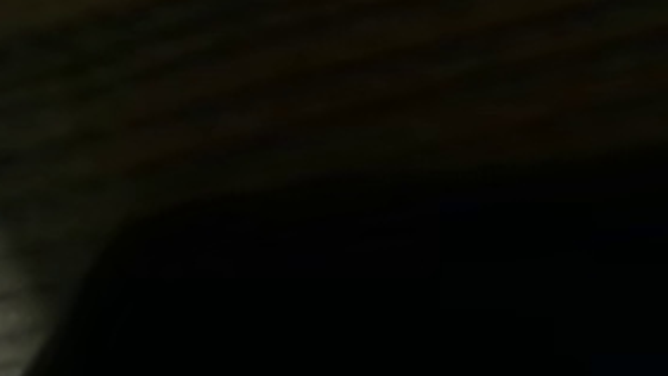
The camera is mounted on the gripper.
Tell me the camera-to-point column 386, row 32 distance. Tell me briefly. Point column 386, row 32 sits about 9.0 centimeters away.
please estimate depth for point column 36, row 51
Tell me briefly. Looks like 9.2 centimeters.
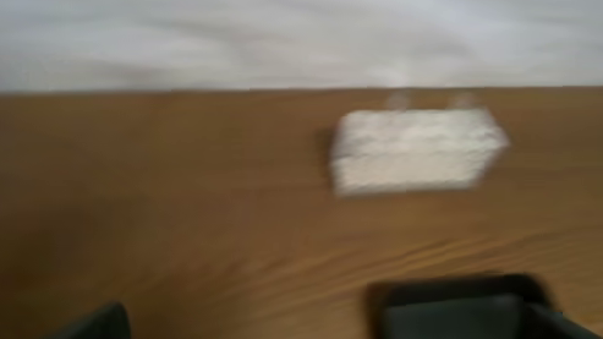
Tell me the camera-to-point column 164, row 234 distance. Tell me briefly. Point column 164, row 234 sits about 43.2 centimeters away.
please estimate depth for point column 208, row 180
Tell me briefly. Looks like 47.9 centimeters.
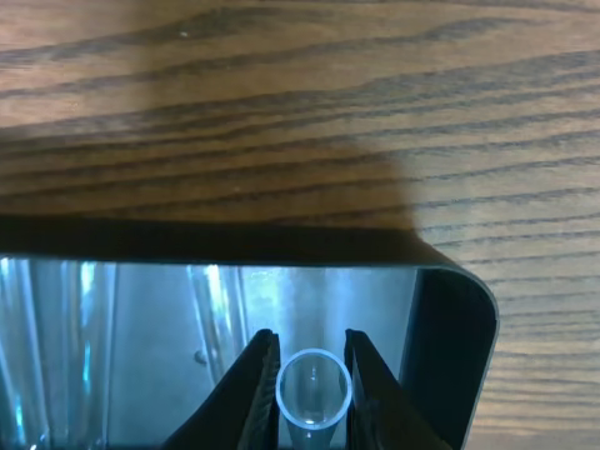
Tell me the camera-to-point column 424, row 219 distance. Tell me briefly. Point column 424, row 219 sits about 14.9 centimeters away.
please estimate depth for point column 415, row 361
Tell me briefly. Looks like 16.1 centimeters.
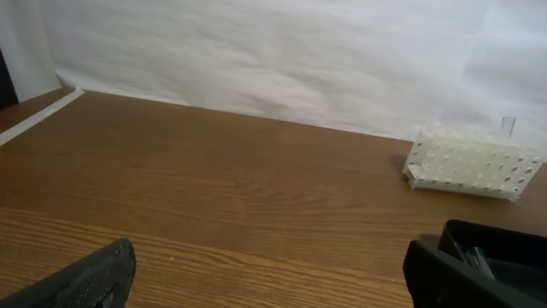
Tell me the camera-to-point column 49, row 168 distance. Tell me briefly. Point column 49, row 168 sits about 39.4 centimeters away.
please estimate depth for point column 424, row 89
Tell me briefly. Looks like 56.2 centimeters.
